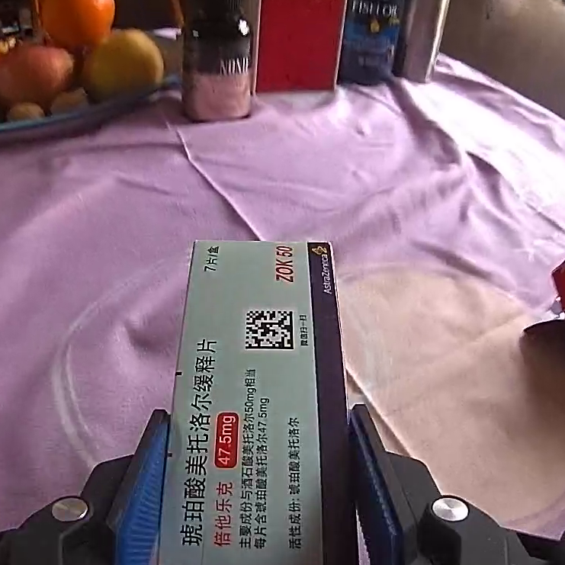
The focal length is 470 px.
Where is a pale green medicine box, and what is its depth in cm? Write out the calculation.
Position in the image: (261, 409)
Endpoints: (171, 412), (346, 414)
Span in the image = √((346 - 171)² + (414 - 412)²) = 175 px
True span ≈ 4.4 cm
Distance = focal length × true span / span in the image = 470 × 4.4 / 175 = 11.8 cm
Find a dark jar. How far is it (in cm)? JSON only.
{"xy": [219, 55], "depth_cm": 34.2}
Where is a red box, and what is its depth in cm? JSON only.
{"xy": [299, 24], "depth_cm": 40.3}
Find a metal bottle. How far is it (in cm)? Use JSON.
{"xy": [425, 5], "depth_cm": 47.6}
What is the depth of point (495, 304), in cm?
24.0
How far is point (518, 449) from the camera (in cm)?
17.5
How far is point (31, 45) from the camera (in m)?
0.346
